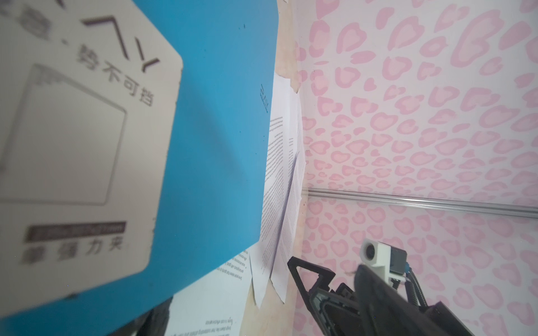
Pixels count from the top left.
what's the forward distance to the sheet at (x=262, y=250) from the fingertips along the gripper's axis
0.134 m

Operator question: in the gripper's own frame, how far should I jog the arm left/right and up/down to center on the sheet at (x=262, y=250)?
right: 0.003 m / down: 0.137 m

